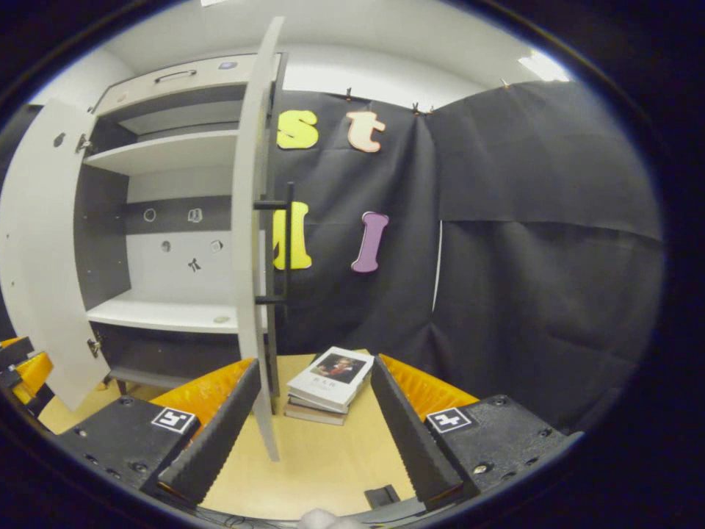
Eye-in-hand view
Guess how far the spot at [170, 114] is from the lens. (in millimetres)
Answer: 366 millimetres
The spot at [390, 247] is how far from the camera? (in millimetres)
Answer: 1072 millimetres
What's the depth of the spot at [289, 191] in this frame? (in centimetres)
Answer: 18.5 centimetres
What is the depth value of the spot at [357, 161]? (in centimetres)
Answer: 95.6 centimetres
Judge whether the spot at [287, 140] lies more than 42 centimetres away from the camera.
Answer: yep
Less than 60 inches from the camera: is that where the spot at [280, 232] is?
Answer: yep
